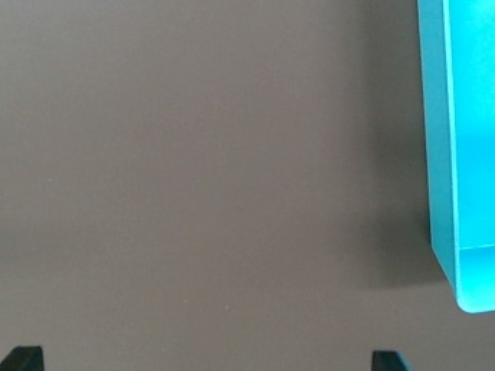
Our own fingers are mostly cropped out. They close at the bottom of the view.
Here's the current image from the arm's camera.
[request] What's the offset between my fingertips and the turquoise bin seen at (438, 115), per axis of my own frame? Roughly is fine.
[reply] Right 0.17 metres, up 0.06 metres, forward 0.31 metres.
